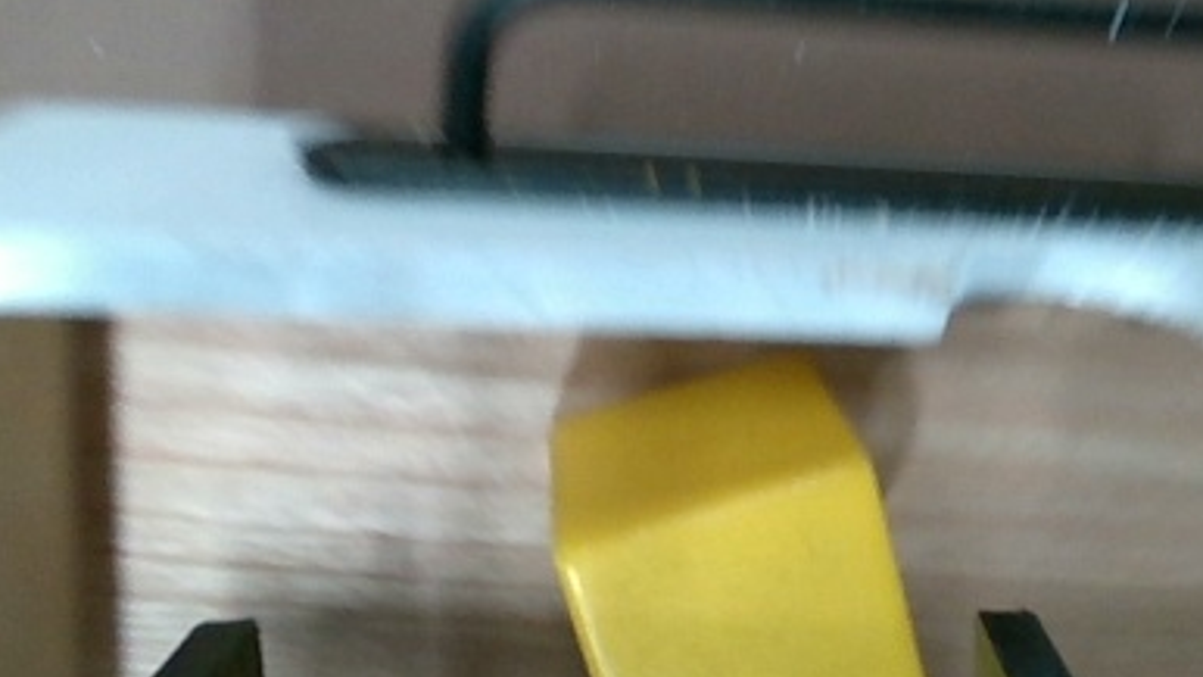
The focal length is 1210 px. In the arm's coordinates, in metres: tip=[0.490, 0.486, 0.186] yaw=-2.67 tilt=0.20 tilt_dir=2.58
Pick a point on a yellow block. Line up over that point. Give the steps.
Yellow block: at (724, 550)
Spot straight below the gripper: (616, 590)
Offset right in the picture ≈ 0.015 m
Offset up in the picture ≈ 0.006 m
Picture right, in the arm's axes = (cos(yaw), sin(yaw)) = (cos(-2.67), sin(-2.67)) = (-0.891, -0.454)
Picture up, in the arm's axes = (-sin(yaw), cos(yaw)) = (0.454, -0.891)
Move = offset right × picture right + offset up × picture up = 0.015 × (-0.891, -0.454) + 0.006 × (0.454, -0.891) = (-0.011, -0.012) m
New position = tip + move = (0.490, 0.486) + (-0.011, -0.012) = (0.479, 0.474) m
Distance to move = √((-0.011)² + (-0.012)²) = 0.016 m
Lined up to begin with (within 0.02 m)? 0.016 < 0.02, so yes
